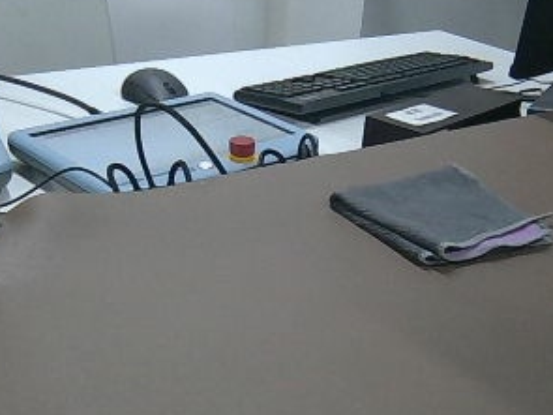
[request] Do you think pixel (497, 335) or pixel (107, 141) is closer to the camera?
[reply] Looks like pixel (497, 335).
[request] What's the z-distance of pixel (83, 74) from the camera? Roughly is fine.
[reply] About 1312 millimetres.
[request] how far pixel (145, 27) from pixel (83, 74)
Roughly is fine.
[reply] That's roughly 588 millimetres.
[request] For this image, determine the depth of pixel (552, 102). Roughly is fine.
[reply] It's roughly 1158 millimetres from the lens.
